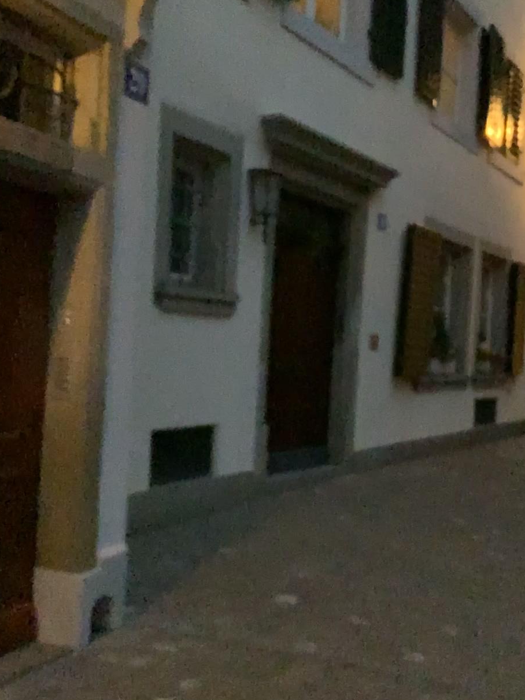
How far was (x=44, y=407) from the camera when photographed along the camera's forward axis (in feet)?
12.5

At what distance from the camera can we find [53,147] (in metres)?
3.51

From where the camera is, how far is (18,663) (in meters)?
3.57

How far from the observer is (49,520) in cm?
379

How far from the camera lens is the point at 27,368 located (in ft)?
12.4

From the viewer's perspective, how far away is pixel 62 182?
3.70 meters

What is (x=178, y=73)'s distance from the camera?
16.0 feet
